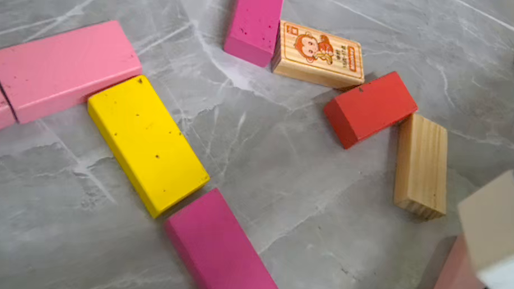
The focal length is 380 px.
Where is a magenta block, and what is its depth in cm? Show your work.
Pixel: (222, 261)
Edges: (196, 283), (254, 248)
Apparent span = √((254 − 196)² + (283 − 248)²) = 68 px
True span ≈ 3.0 cm
Depth = focal length × true span / apparent span = 380 × 3.0 / 68 = 16.8 cm
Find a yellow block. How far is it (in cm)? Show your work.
Pixel: (146, 143)
Edges: (112, 86), (182, 200)
Apparent span = √((182 − 112)² + (200 − 86)²) = 134 px
True span ≈ 6.1 cm
Depth = focal length × true span / apparent span = 380 × 6.1 / 134 = 17.3 cm
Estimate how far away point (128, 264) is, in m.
0.171
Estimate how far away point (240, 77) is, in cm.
22.9
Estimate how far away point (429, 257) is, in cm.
23.6
